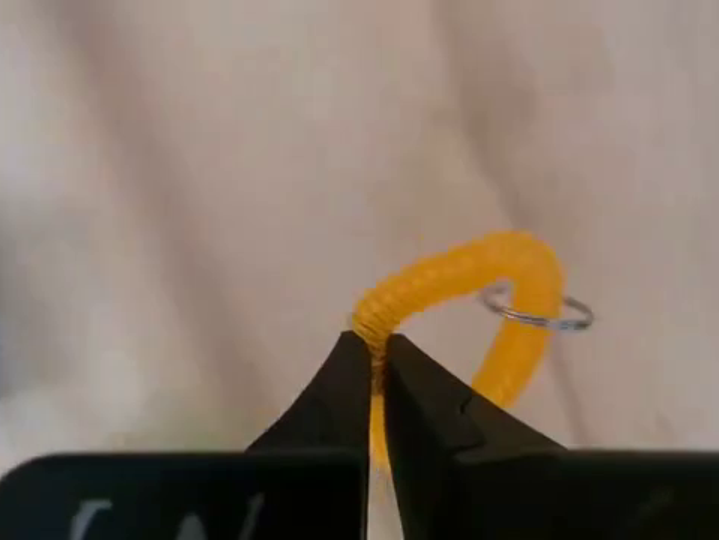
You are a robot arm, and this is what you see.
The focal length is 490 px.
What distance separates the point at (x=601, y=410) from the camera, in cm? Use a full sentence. From the lens, the point at (x=601, y=410) is about 18.7 cm away.
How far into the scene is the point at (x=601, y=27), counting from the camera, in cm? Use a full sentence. The point at (x=601, y=27) is at a depth of 15.0 cm.
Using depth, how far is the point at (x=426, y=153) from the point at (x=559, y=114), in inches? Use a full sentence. The vector from the point at (x=426, y=153) to the point at (x=559, y=114) has a length of 1.7 in.
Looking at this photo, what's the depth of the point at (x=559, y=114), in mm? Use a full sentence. Seen from the camera, the point at (x=559, y=114) lies at a depth of 159 mm.
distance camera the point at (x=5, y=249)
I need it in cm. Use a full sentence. From the viewpoint of this photo, the point at (x=5, y=249) is 19.9 cm away.
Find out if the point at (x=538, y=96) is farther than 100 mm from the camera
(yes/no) Yes
